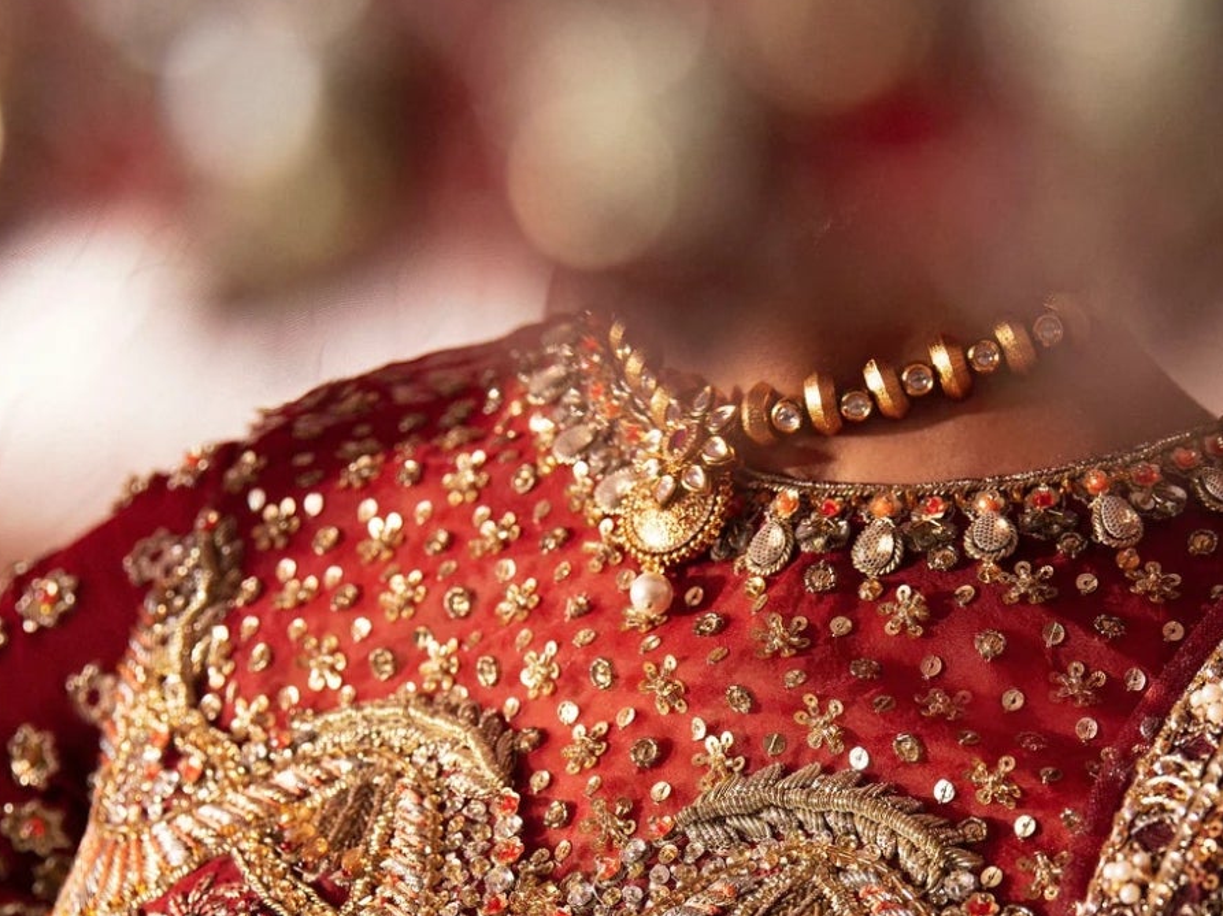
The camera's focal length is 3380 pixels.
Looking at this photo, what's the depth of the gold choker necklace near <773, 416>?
77.8cm
